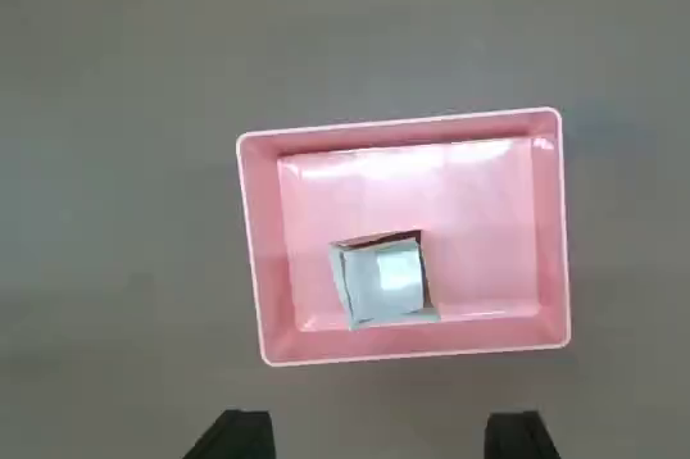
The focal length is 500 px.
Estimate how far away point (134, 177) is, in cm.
60.0
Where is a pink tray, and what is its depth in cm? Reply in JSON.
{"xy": [475, 181], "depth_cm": 58.6}
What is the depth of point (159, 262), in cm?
61.3
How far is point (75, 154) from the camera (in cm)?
59.9
